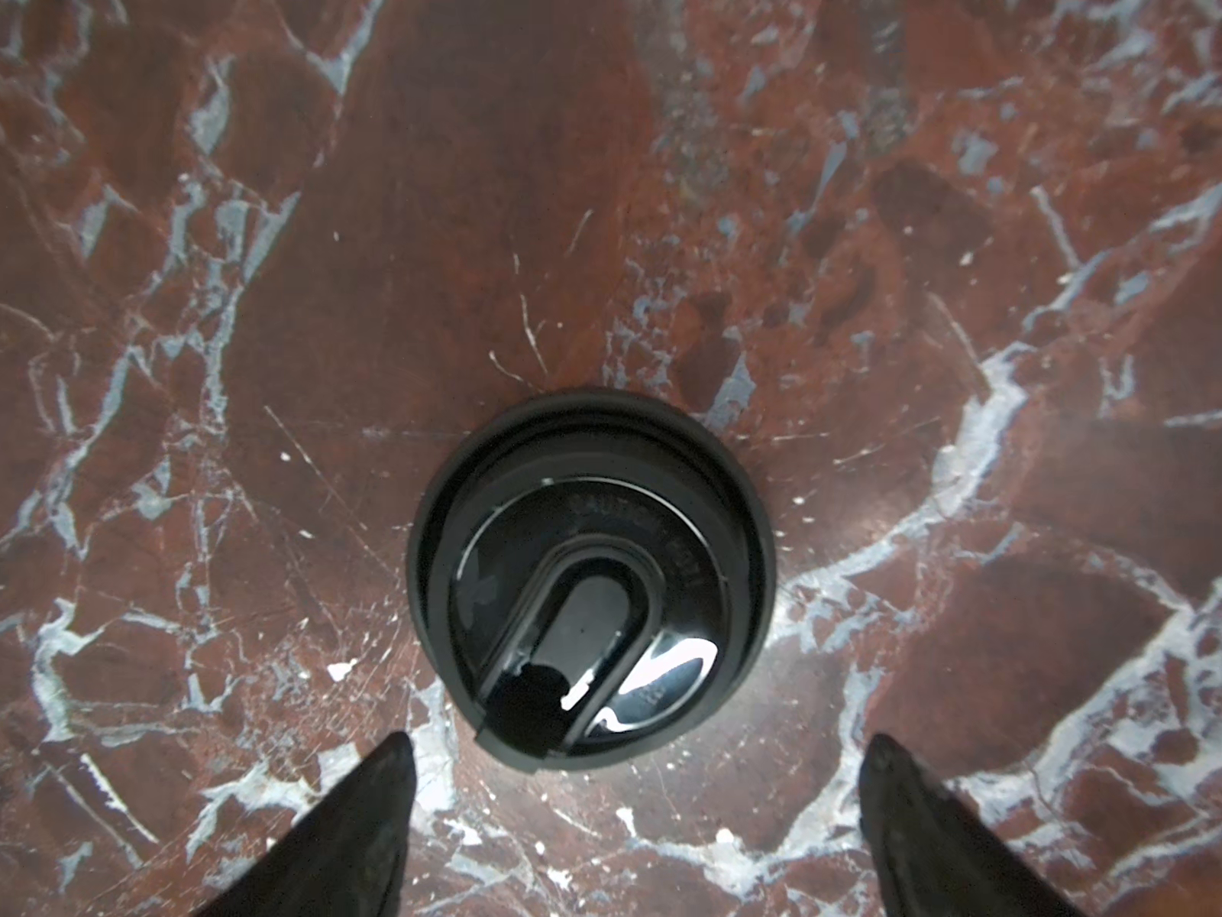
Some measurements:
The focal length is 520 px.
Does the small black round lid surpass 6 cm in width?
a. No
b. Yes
b. Yes
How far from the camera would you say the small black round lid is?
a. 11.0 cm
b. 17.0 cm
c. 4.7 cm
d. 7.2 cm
a. 11.0 cm
